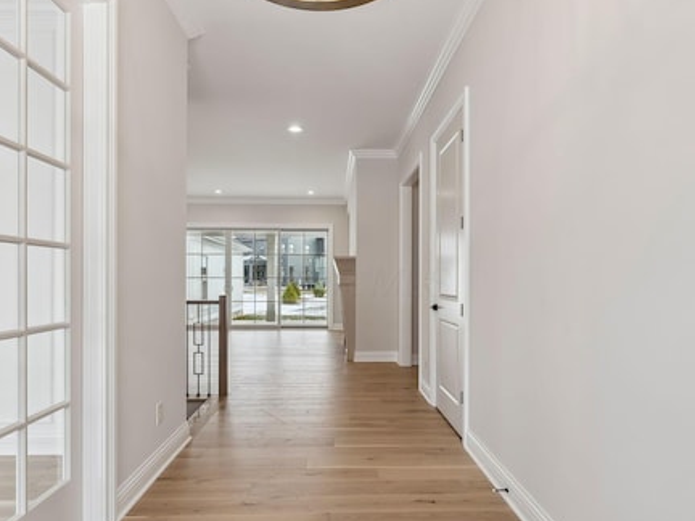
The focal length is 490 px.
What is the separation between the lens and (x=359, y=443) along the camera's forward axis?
3150 millimetres

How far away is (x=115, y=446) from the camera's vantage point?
81.8 inches

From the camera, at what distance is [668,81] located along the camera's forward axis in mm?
1293

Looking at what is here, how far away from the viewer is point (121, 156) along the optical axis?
7.28ft

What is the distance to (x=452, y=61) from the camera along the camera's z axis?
3.50 metres

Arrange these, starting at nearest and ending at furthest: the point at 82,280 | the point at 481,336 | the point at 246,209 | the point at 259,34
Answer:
the point at 82,280 → the point at 481,336 → the point at 259,34 → the point at 246,209

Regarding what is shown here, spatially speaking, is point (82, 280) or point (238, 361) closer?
point (82, 280)

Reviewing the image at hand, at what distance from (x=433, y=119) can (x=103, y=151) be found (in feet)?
9.23

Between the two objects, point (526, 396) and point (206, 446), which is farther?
point (206, 446)

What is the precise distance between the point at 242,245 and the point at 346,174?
11.9 feet

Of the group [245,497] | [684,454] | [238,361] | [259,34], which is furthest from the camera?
[238,361]

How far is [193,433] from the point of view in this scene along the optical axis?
3322mm

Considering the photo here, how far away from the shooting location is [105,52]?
82.0 inches

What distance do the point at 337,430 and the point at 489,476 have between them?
3.91 feet

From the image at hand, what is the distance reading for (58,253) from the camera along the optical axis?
1.89 metres

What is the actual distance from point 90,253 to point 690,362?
209 cm

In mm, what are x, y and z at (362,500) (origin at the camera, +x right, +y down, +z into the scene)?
(73, 1171, 2317)

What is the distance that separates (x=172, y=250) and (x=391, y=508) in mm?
1871

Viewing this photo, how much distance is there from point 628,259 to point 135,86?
2241mm

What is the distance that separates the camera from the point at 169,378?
2.82 m

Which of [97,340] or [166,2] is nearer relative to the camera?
[97,340]

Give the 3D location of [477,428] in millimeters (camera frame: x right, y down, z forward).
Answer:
(764, 998, 2839)

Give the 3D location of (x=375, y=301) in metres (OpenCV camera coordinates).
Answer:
(0.36, 0.54, 6.29)
